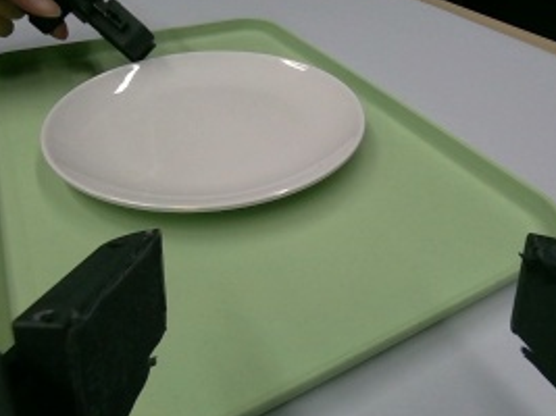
Question: Check whether the distance from the camera to pixel (373, 94) exceeds 19 cm. (yes/no)
Answer: Yes.

Question: At what distance from the camera does pixel (500, 163) appear? Report lengths in cm.
Answer: Measured from the camera, pixel (500, 163) is 28.8 cm away.

Question: Does pixel (323, 402) lie beyond 30 cm of the camera? (yes/no)
Answer: No.

Question: Compute the depth of pixel (288, 367) in camera coordinates. Report lengths in cm.
Answer: Pixel (288, 367) is at a depth of 18.1 cm.

Question: How far away does pixel (375, 169) sit from the point where this was shot? Report lengths in cm.
Answer: Seen from the camera, pixel (375, 169) lies at a depth of 28.0 cm.

Question: distance from camera to pixel (342, 96)? Report lengths in cm.
Answer: The camera depth at pixel (342, 96) is 32.3 cm.

Question: What's the depth to pixel (44, 173)? Report lengths in cm.
Answer: The distance from the camera to pixel (44, 173) comes out to 28.4 cm.

